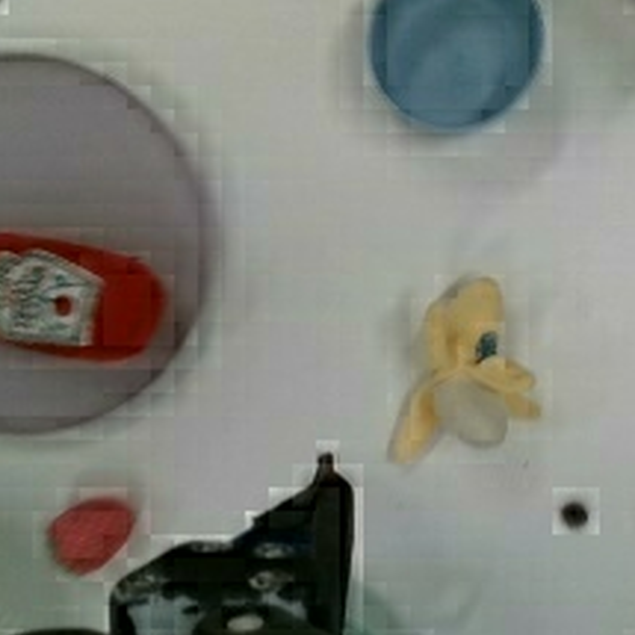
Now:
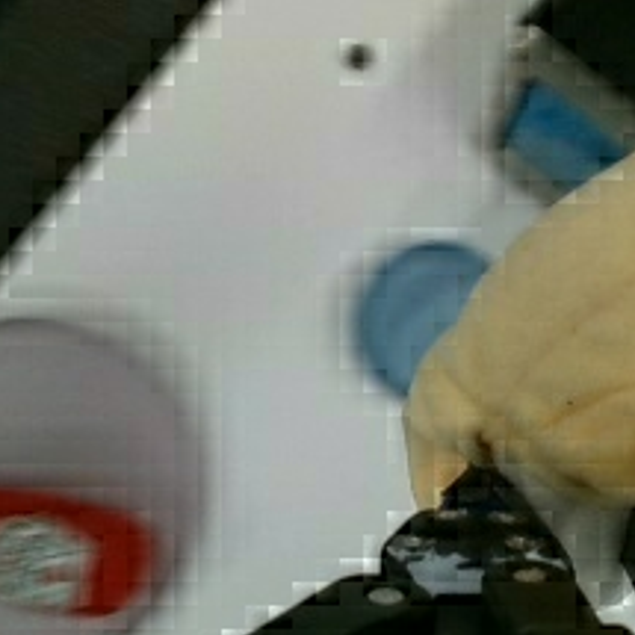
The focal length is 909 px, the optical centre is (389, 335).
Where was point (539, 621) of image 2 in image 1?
on the gripper
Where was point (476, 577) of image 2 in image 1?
on the gripper
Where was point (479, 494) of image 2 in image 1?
on the gripper
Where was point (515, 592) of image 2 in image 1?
on the gripper
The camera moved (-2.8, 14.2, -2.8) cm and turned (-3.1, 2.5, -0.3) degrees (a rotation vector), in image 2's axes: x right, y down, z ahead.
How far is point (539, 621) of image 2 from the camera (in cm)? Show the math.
Same point in image 1: it moves with the camera, so can't triangulate
Depth by eye: about 9.7 cm
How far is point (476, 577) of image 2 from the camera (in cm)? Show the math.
Same point in image 1: it moves with the camera, so can't triangulate
Depth by eye: about 11.4 cm
